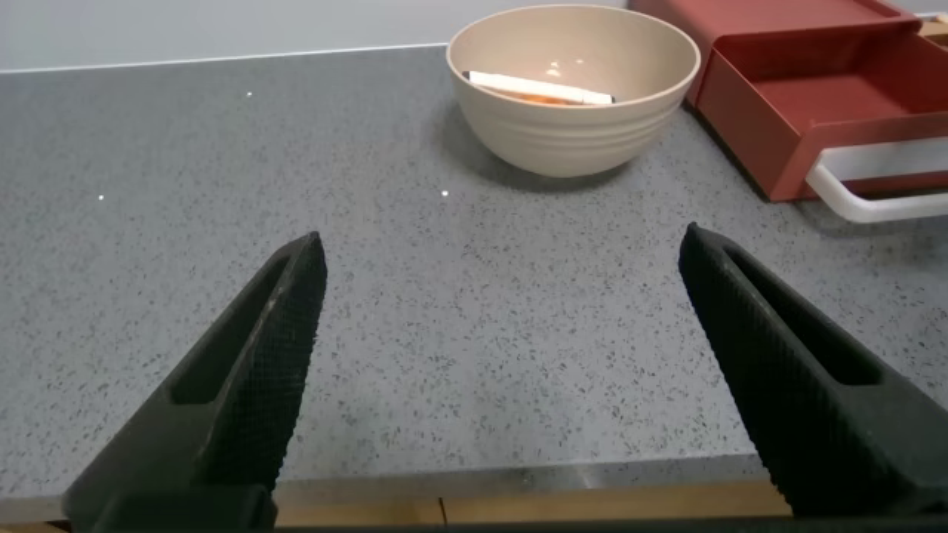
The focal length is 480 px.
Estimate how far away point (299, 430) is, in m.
0.27
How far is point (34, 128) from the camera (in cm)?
52.2
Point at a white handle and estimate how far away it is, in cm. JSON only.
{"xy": [913, 156], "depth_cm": 35.7}
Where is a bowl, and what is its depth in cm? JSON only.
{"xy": [611, 51], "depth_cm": 44.4}
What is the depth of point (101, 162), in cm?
46.8
